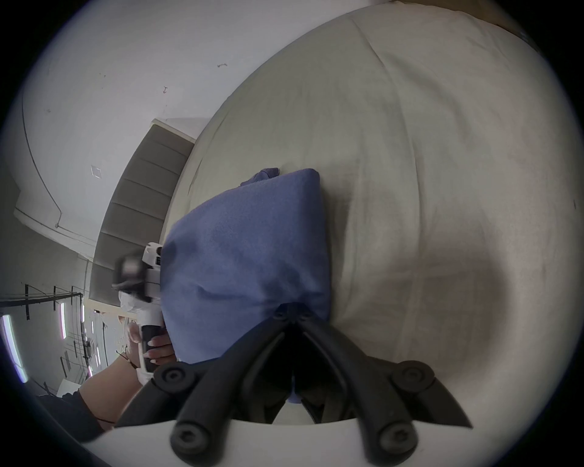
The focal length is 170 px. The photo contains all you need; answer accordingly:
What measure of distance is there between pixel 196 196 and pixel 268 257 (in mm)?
329

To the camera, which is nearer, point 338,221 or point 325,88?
point 338,221

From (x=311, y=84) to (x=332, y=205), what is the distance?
0.197 meters

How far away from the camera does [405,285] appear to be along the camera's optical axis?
0.068 meters

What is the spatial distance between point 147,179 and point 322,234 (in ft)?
3.576

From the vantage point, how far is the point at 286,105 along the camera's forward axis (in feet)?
0.641

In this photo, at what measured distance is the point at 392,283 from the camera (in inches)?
2.88

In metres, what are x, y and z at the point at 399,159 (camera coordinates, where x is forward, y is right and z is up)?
(0.083, 0.064, 0.044)

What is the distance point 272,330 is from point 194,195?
0.387m

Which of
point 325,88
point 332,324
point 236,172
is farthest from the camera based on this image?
point 236,172

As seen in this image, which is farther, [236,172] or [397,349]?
[236,172]

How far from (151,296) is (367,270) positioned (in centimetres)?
25.1

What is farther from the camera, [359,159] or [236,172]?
[236,172]

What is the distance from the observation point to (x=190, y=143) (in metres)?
0.982

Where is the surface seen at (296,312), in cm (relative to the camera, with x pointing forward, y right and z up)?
(9.0, 0.2, -4.4)

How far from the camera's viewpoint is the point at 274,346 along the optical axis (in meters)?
0.067

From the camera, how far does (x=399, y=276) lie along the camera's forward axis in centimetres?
7.1

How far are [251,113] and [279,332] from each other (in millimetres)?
365

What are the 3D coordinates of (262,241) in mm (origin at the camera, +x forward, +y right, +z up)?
(104, -18, -4)

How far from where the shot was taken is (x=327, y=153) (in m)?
0.122

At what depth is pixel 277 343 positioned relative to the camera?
70 millimetres

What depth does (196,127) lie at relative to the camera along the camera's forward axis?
3.078ft

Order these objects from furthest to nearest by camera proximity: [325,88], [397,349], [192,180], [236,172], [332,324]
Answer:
[192,180] > [236,172] > [325,88] > [332,324] > [397,349]
